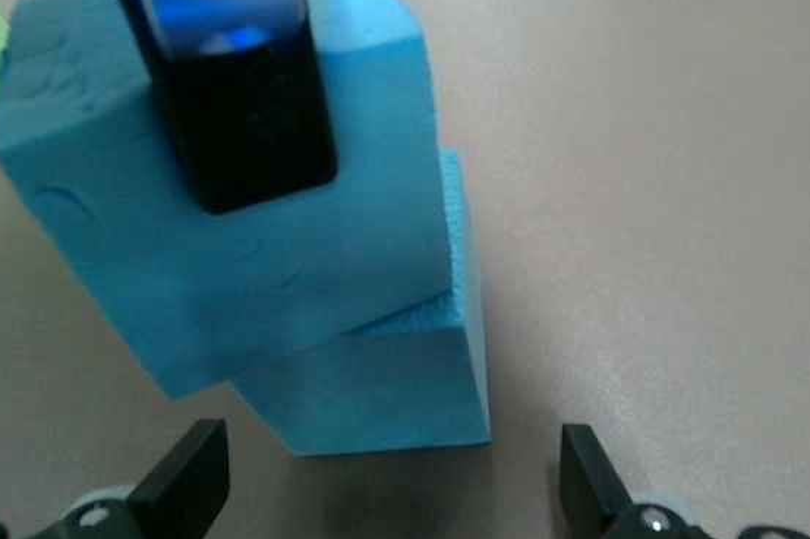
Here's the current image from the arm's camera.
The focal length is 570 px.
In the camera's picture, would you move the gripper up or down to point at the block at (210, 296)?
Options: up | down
up
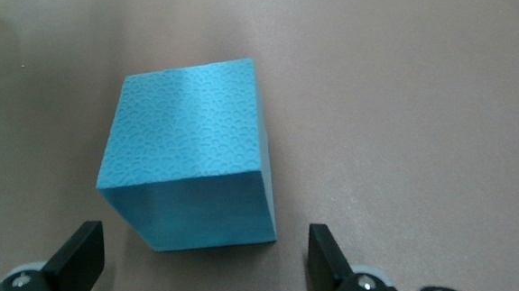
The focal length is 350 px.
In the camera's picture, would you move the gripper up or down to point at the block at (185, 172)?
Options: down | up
up
